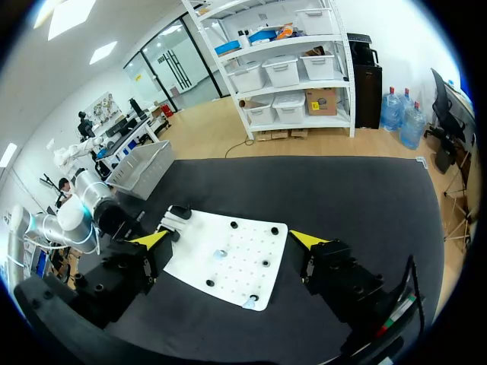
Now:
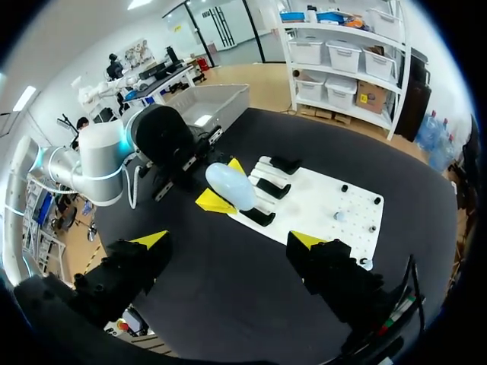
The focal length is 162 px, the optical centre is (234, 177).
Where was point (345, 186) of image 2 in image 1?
[234, 223]
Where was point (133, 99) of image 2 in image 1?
[103, 157]
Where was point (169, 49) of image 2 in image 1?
[132, 100]
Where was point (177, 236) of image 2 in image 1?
hidden
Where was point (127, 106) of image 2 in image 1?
[102, 164]
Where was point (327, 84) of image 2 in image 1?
[274, 104]
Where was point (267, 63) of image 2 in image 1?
[224, 97]
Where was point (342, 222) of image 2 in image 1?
[231, 259]
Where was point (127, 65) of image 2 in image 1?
[97, 120]
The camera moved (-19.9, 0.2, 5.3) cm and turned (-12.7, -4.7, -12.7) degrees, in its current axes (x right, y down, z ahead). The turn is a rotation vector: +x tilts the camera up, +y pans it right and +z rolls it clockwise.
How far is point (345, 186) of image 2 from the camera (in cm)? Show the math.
In image 1: (234, 223)
Lens distortion: too large to triangulate
Depth: about 25.1 cm
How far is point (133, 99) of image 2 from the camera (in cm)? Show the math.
In image 1: (103, 157)
Lens distortion: too large to triangulate
Depth: about 160.6 cm
